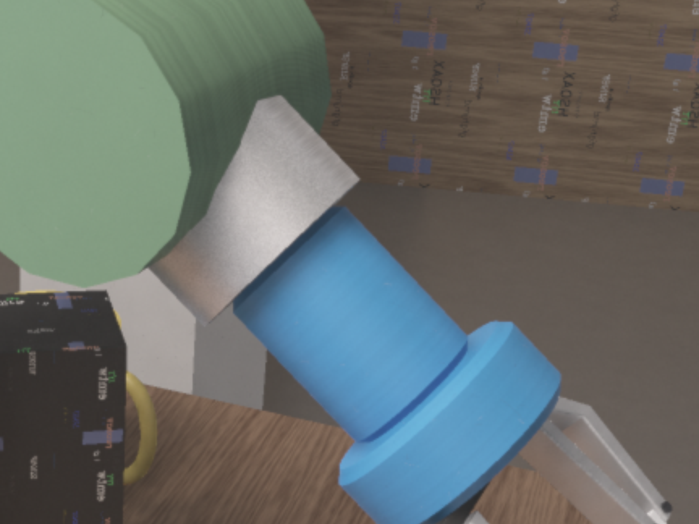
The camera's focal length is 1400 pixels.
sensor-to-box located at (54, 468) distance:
0.690 m
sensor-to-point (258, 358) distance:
2.369 m
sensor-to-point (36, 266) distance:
0.453 m
